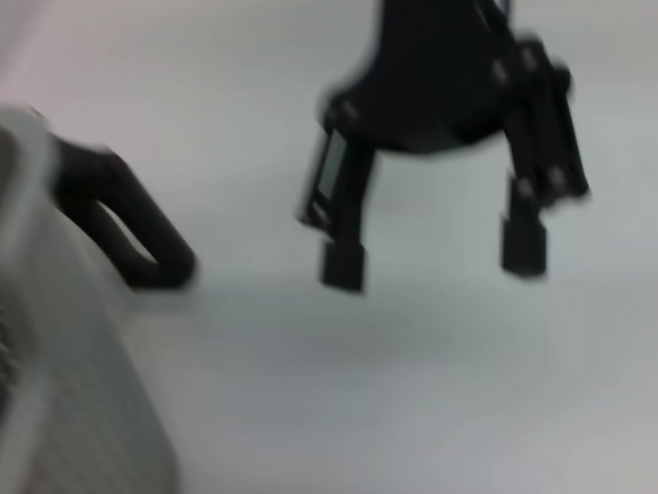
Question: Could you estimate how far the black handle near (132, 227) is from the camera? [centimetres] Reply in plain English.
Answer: Relative to the camera, the black handle near (132, 227) sits at a depth of 40.6 cm.

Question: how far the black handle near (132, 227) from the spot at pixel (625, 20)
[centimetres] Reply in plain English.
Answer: Measured in 3D, the distance from the black handle near (132, 227) to the spot at pixel (625, 20) is 36.8 cm.

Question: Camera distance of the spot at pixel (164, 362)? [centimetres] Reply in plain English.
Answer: From the viewpoint of this photo, the spot at pixel (164, 362) is 41.5 cm away.

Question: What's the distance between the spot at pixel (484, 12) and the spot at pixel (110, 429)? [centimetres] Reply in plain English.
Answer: In the real scene, the spot at pixel (484, 12) and the spot at pixel (110, 429) are separated by 19.6 cm, point to point.

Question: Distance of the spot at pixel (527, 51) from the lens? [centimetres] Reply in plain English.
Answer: From where the picture was taken, the spot at pixel (527, 51) is about 24.5 cm away.

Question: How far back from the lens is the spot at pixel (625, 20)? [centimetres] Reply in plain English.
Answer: The spot at pixel (625, 20) appears at a camera distance of 56.2 cm.

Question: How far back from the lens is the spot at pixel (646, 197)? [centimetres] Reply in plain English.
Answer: The depth of the spot at pixel (646, 197) is 44.5 cm.

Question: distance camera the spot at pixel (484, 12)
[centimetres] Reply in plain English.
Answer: Looking through the camera, the spot at pixel (484, 12) is about 24.9 cm away.

